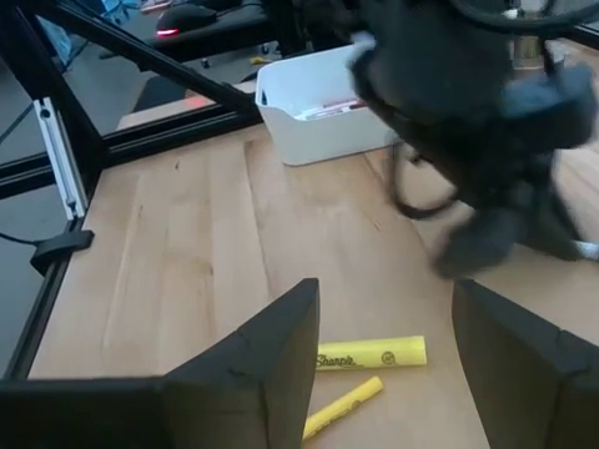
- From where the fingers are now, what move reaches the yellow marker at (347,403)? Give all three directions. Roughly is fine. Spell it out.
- left: thirteen millimetres, then down: one hundred thirty-three millimetres, then forward: ninety-nine millimetres
